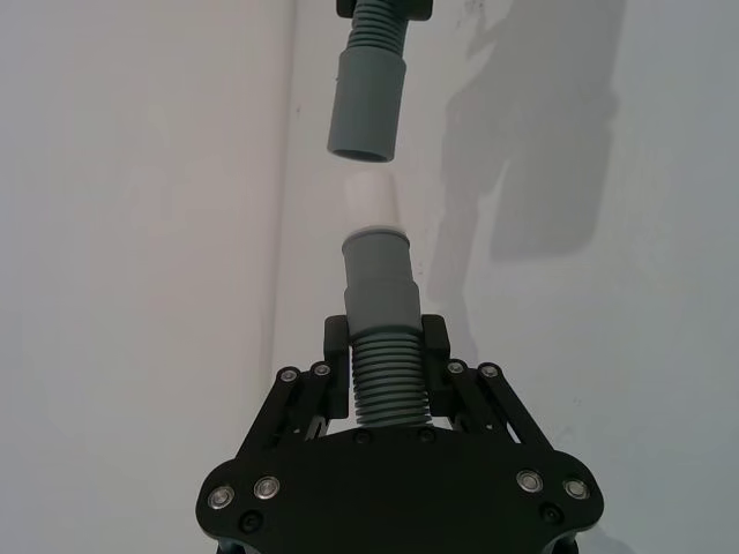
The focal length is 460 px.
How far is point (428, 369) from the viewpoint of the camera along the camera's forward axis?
136 millimetres

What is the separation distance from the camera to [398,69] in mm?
173

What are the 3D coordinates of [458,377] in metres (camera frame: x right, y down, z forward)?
(0.026, 0.029, 0.131)

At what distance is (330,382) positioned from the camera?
138mm

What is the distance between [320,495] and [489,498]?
33 mm

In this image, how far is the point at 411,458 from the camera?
9.7 centimetres

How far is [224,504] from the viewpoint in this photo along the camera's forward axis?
8.8cm

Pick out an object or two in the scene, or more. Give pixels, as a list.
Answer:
- open cuff [367,106]

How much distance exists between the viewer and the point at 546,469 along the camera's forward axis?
0.095 meters

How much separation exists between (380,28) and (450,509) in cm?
16.3

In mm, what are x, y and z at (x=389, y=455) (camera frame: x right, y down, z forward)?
(5, 38, 98)

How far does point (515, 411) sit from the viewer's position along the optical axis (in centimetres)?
12.0

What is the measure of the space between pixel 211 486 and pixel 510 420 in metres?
0.074

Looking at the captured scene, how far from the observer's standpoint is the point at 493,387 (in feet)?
0.424

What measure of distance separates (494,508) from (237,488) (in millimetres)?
51
